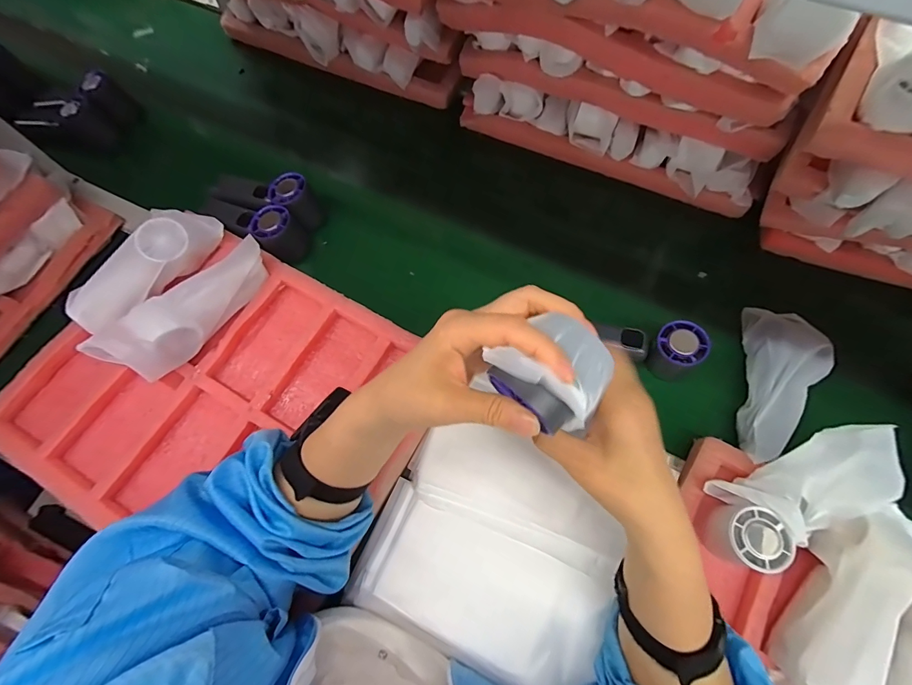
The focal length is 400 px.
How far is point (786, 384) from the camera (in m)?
0.420
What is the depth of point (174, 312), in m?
0.421
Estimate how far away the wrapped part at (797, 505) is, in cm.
37.2
